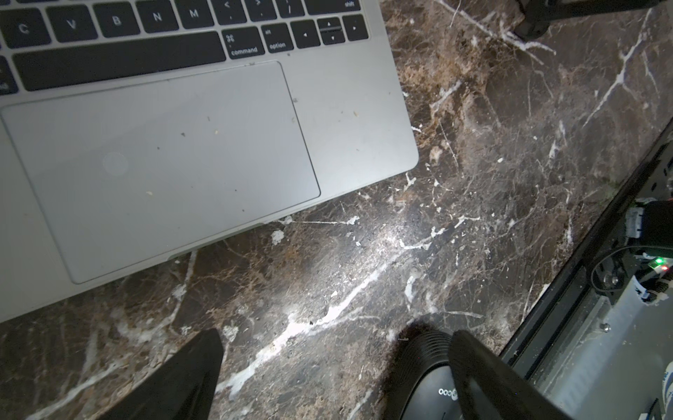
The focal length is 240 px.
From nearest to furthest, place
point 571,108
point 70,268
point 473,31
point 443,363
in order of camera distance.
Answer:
point 70,268 < point 443,363 < point 473,31 < point 571,108

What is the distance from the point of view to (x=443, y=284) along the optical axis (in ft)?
0.672

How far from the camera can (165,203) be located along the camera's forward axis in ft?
0.428

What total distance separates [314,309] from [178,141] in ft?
0.430

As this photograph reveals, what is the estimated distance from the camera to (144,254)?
0.418 ft

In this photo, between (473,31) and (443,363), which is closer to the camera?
(443,363)

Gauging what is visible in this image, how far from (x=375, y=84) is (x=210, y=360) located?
17.9 cm

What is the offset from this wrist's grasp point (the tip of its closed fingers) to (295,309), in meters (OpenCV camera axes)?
(-0.026, 0.014, 0.067)

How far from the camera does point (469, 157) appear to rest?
0.213 meters

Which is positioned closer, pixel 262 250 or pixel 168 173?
pixel 168 173

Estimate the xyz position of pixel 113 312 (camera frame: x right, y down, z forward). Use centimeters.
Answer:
(-12.1, 5.3, 12.9)

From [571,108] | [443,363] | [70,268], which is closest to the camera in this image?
[70,268]

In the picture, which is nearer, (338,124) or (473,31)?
(338,124)

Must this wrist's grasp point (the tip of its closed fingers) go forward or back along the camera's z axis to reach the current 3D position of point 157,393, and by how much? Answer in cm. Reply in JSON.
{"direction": "back", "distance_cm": 3.2}

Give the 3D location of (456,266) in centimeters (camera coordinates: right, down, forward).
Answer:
(10.9, 4.8, 20.9)

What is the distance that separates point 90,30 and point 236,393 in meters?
0.207

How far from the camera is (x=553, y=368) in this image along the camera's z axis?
0.248m

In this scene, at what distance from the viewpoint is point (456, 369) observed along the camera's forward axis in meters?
0.091

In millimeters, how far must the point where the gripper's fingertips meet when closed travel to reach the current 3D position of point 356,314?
88

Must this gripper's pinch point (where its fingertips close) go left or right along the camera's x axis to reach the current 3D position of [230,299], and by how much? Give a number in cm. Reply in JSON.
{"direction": "left", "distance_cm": 6.5}

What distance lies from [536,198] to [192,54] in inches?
12.56

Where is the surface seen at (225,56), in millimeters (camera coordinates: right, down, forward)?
(-64, -86, 140)

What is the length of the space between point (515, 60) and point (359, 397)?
32.0 cm

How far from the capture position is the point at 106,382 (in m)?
0.129

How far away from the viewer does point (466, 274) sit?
21.3 cm

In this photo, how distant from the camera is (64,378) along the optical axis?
4.84 inches

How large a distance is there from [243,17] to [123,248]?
5.57 inches
